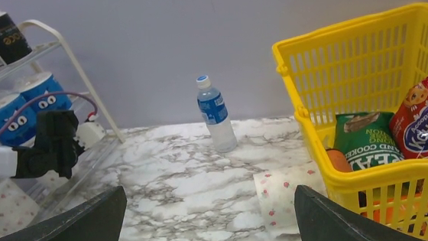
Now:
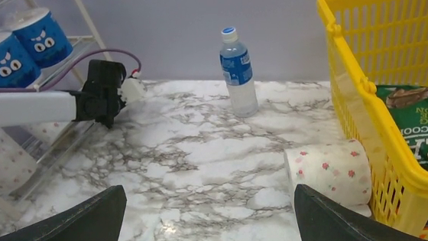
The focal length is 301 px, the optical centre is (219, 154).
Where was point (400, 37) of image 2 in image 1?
[348, 72]
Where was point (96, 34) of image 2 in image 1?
[92, 91]
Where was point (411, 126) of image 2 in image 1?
[362, 146]
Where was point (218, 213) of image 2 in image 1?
[201, 238]
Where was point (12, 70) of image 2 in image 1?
[19, 125]
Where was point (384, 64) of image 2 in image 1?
[340, 96]
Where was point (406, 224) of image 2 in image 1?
hidden
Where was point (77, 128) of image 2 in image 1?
[76, 173]
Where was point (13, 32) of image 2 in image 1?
[21, 93]
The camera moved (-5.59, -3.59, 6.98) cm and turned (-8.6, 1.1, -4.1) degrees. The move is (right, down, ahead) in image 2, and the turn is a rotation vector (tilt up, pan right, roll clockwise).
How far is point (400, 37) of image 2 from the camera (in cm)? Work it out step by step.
Match in image 1: (348, 72)
Lens distortion: small
Without the rotation = (348, 72) rotated by (8.6, -1.1, 4.1) degrees = (355, 32)
Disparity in x = 355 - 400 = -45 px
Pixels from centre = 355 - 219 = 136 px
Depth = (focal length * move right - pixels from centre * move ahead) / disparity = (301 * (-5.59) - 136 * 6.98) / (-45) = (-1682.59 - 949.28) / (-45) = -2631.87 / (-45) = 58.5 cm
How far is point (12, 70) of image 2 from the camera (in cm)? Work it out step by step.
Match in image 1: (19, 125)
Lens distortion: small
Without the rotation = (19, 125) rotated by (8.6, -1.1, 4.1) degrees = (9, 62)
Disparity in y = 62 - 70 = -8 px, too small to triangulate
Depth by eye ≈ 61.8 cm
